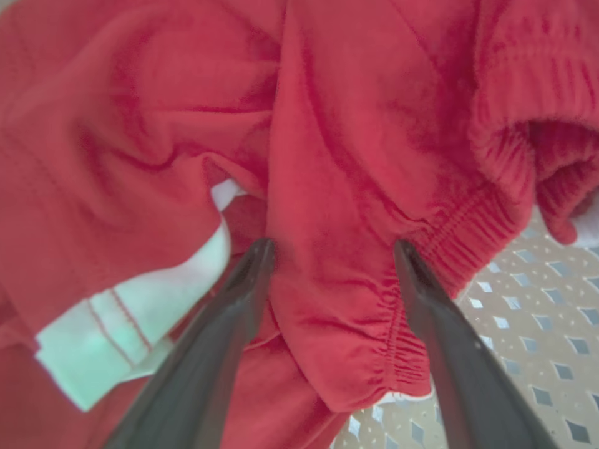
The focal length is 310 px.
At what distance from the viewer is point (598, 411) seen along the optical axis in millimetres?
81

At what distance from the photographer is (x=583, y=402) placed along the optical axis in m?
0.09

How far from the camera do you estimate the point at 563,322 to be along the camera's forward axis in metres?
0.10

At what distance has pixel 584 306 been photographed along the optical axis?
9.1 centimetres

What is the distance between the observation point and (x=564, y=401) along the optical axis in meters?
0.09

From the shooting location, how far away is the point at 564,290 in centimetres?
9.8
